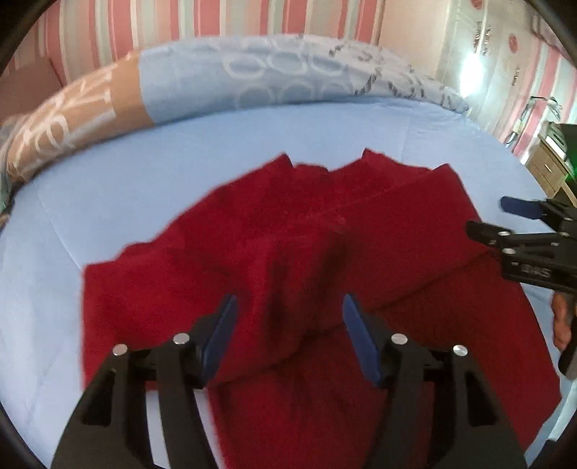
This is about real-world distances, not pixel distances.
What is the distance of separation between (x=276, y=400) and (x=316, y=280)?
97mm

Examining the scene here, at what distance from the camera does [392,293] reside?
177 millimetres

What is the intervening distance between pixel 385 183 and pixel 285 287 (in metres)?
0.191

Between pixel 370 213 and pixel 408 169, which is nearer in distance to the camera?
pixel 370 213

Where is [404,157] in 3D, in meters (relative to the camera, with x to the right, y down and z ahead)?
(0.207, -0.142, 0.341)

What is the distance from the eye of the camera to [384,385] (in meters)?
0.060

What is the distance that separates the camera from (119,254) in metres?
0.181

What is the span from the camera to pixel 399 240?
20.6 centimetres

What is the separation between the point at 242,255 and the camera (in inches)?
7.42

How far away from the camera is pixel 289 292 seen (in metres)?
0.162

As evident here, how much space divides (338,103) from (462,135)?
1.388ft

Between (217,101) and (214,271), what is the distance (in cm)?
39.2

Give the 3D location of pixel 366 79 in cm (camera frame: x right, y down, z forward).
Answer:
(20.5, -41.4, 45.0)

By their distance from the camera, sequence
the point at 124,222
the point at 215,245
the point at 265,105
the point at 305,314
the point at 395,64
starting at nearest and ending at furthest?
the point at 305,314
the point at 215,245
the point at 124,222
the point at 265,105
the point at 395,64

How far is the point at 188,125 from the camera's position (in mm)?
377

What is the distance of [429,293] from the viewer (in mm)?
181

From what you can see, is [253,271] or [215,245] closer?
[253,271]

